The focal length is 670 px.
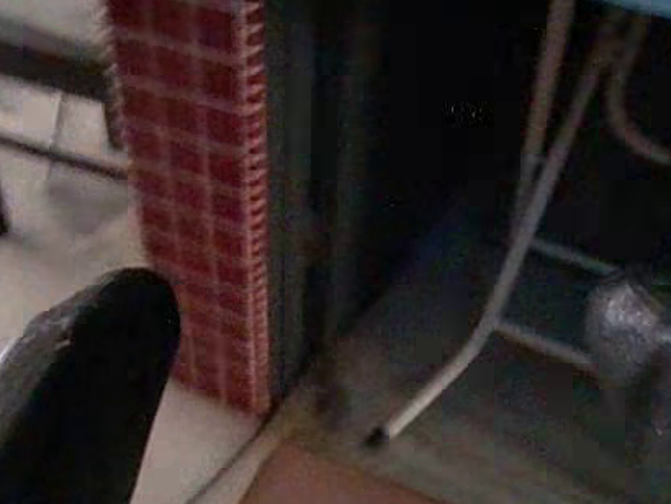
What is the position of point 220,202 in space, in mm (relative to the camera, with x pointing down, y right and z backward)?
(-51, -117, -684)

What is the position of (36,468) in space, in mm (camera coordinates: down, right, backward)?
(20, -27, -61)

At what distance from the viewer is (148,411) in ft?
0.299

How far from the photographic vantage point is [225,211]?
0.690m

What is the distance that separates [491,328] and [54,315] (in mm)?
845

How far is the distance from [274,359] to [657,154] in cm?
53.0

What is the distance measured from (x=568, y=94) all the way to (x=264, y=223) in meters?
0.414

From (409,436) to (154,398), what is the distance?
850mm

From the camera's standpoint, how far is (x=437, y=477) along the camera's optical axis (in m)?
0.861

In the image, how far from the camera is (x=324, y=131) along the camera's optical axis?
739 mm

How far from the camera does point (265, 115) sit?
0.623 metres

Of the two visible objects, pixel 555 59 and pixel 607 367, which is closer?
pixel 607 367

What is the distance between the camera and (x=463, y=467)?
0.873 metres

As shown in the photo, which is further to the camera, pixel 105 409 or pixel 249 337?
pixel 249 337

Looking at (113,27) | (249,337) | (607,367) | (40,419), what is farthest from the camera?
(249,337)

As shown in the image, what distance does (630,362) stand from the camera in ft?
0.279

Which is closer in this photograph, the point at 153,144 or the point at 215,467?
the point at 153,144

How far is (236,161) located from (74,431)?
1.930 ft

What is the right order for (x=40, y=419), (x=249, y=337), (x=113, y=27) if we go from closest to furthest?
(x=40, y=419) < (x=113, y=27) < (x=249, y=337)

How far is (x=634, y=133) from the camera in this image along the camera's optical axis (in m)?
0.788

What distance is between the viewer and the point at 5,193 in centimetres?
122.5

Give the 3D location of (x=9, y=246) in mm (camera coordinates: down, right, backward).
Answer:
(-10, -545, -1117)

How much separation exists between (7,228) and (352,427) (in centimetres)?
68.9
